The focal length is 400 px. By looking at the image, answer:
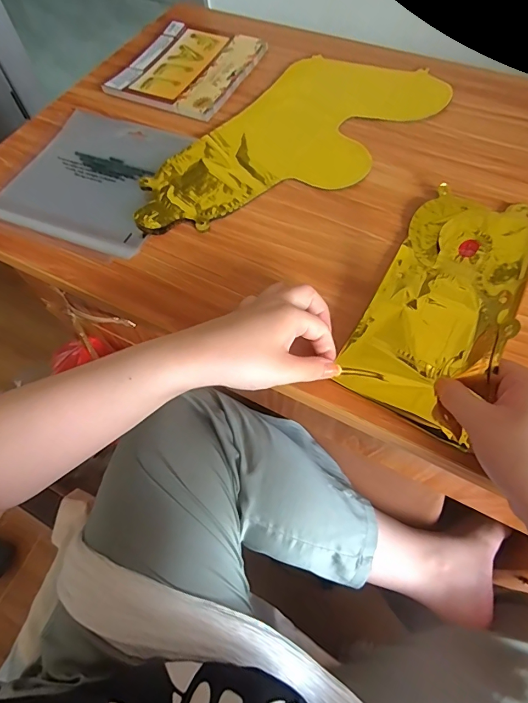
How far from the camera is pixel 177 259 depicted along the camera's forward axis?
0.429 m

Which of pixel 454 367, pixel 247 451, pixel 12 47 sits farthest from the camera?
pixel 12 47

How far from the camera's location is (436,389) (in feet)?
1.060

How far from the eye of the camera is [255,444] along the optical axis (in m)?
0.496

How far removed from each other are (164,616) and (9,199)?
0.488m

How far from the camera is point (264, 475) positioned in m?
0.484

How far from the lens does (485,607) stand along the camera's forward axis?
19.99 inches

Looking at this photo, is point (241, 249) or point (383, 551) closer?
point (241, 249)

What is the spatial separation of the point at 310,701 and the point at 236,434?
0.281m

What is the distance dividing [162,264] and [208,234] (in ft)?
0.194

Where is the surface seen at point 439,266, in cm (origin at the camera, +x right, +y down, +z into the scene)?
(15.0, -7.3, 34.2)

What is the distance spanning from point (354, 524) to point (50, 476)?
0.354 meters

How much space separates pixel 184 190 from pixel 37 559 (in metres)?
0.580

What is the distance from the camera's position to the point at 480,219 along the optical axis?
42.3 cm

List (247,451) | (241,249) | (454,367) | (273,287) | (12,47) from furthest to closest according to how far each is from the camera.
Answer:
1. (12,47)
2. (247,451)
3. (241,249)
4. (273,287)
5. (454,367)

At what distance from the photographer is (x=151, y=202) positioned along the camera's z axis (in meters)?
0.449

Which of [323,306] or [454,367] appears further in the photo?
[323,306]

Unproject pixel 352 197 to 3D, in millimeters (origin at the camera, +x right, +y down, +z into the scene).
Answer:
(100, -175, 456)

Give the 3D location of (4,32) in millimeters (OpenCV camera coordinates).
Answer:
(-841, -1032, 1299)

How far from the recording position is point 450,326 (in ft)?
1.085

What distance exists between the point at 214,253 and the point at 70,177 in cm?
21.0

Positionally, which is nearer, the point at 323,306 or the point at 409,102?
the point at 323,306

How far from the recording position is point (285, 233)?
440 millimetres
